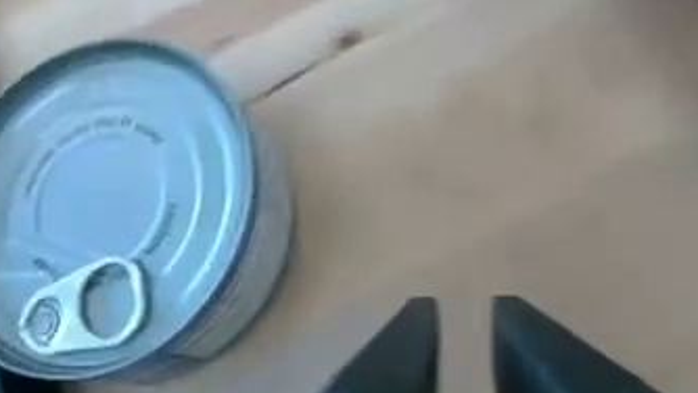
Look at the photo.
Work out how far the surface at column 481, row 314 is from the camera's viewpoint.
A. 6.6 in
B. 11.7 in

A

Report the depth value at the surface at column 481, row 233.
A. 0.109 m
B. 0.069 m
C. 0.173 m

C

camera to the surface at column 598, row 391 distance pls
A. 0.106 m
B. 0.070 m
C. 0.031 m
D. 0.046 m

B

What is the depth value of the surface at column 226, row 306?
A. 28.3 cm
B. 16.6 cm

B

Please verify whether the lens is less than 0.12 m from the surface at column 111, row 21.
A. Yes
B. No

B

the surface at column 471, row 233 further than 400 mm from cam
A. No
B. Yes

A

